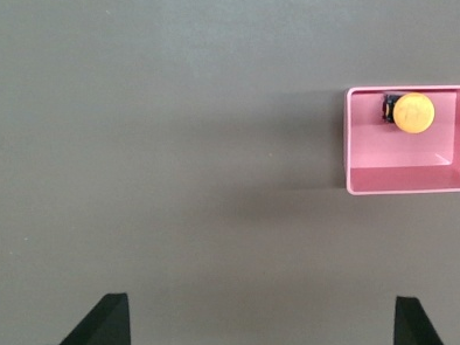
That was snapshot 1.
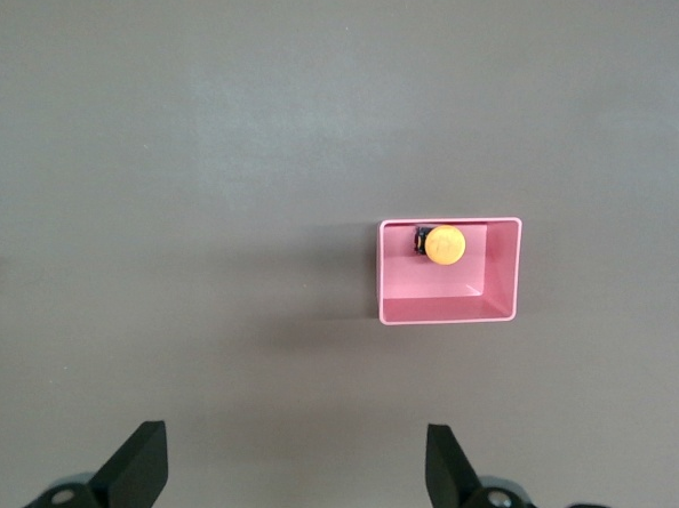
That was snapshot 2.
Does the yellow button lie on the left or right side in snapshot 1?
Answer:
right
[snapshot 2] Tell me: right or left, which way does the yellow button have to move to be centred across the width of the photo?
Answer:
left
